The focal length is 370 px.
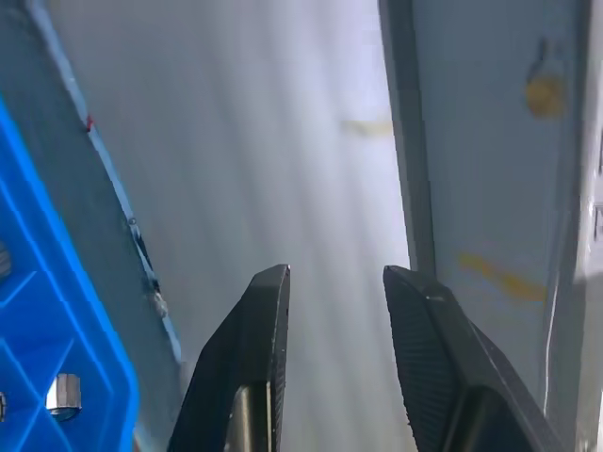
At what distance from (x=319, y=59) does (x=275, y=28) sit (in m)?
0.08

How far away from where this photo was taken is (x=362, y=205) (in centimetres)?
64.6

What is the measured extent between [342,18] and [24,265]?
1.695 feet

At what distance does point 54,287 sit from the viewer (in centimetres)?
23.1

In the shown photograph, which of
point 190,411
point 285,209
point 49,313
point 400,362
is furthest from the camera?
point 285,209

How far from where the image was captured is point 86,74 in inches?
19.36

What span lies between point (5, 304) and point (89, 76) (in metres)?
0.41

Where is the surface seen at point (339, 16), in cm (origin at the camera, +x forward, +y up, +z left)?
(53.6, 31.7, -5.7)

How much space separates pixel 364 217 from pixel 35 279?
512mm

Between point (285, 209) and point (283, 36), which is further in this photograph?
point (285, 209)

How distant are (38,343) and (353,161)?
0.50 metres

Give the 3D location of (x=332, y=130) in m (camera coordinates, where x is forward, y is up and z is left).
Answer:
(0.594, 0.163, -0.050)

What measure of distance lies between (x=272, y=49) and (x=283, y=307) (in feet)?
1.74

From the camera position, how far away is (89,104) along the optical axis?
51.1 cm

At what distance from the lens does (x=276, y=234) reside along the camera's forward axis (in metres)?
0.63

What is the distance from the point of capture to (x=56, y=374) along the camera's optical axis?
21.7 cm

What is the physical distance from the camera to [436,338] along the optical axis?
0.07 meters

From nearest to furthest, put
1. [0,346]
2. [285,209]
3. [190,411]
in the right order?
[190,411] < [0,346] < [285,209]

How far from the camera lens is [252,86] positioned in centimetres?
54.2

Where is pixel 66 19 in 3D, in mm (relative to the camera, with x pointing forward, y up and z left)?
(456, 268, 295)

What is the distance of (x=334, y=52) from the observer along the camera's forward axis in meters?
0.55

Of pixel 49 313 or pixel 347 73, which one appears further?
pixel 347 73
